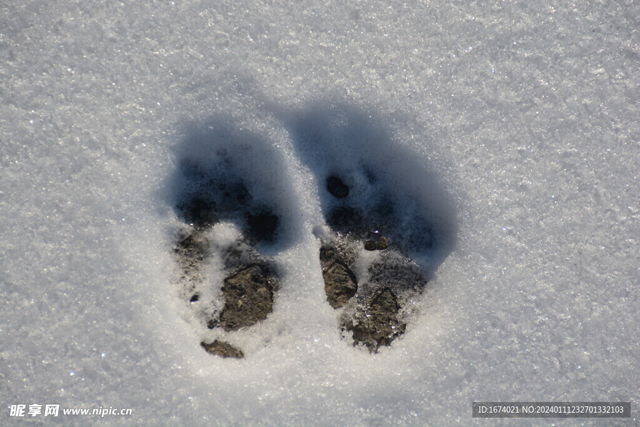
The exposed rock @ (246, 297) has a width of 2.0 centimetres.
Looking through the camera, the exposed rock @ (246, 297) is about 13.4 centimetres away.
